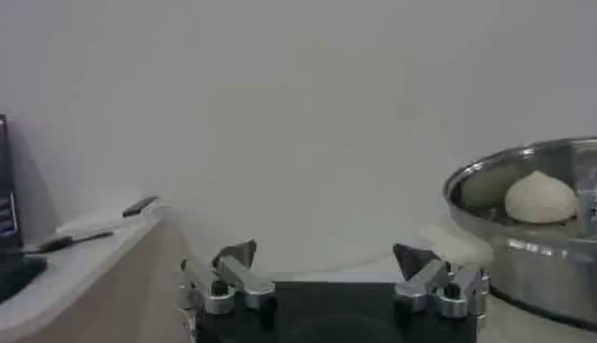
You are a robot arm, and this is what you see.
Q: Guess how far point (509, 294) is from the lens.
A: 30.2 centimeters
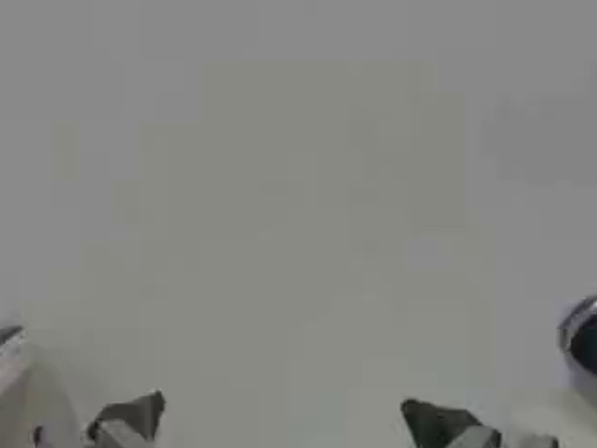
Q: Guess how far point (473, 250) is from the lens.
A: 66.2 centimeters
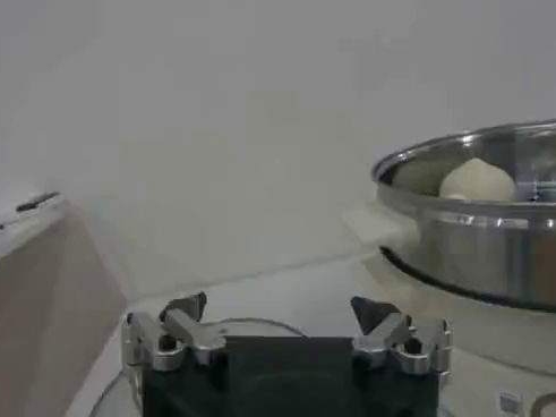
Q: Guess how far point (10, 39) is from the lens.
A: 57.3 centimeters
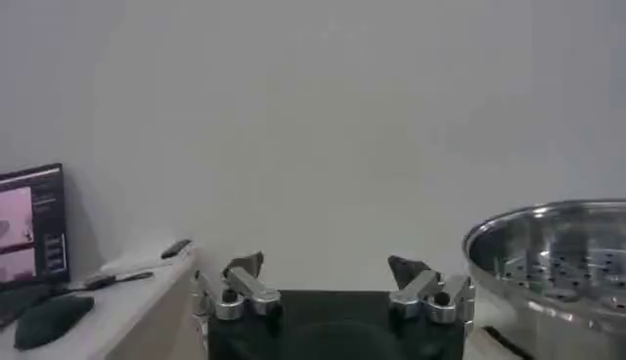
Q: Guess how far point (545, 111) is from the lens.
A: 61.2 centimeters
